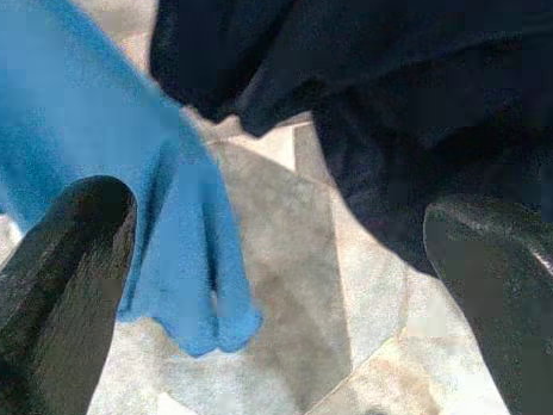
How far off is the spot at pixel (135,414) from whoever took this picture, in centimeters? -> 69.9 centimeters
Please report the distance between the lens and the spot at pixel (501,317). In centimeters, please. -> 8.1 centimeters
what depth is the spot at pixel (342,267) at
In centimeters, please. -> 82.2 centimeters
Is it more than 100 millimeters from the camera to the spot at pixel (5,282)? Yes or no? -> No
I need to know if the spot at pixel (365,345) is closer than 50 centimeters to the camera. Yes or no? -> No
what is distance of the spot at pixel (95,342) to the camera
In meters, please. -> 0.080 meters
